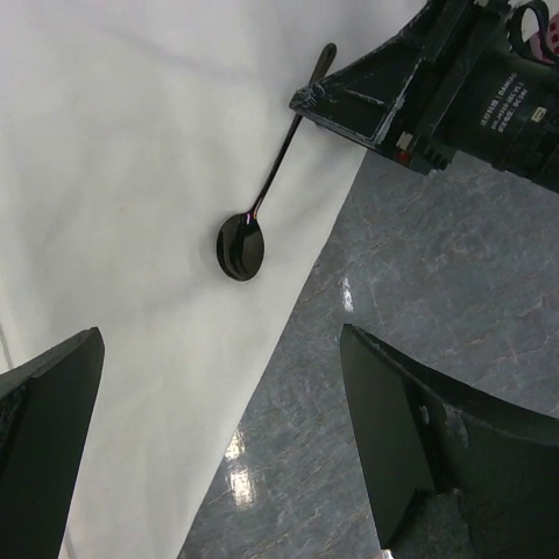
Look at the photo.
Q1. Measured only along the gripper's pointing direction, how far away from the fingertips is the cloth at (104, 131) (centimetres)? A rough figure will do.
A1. Around 19 cm.

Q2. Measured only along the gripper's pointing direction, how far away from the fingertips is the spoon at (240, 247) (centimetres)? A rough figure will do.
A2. Around 14 cm.

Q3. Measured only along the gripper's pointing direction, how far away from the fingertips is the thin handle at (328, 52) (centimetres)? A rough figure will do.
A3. Around 29 cm.

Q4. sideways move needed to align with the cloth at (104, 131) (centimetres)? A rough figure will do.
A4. Left by 8 cm.

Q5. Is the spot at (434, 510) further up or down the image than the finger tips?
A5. Down.

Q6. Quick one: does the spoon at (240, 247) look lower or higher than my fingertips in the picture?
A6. Higher.

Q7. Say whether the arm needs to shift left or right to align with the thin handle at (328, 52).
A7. Right.

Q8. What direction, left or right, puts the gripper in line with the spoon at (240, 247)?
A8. Right.

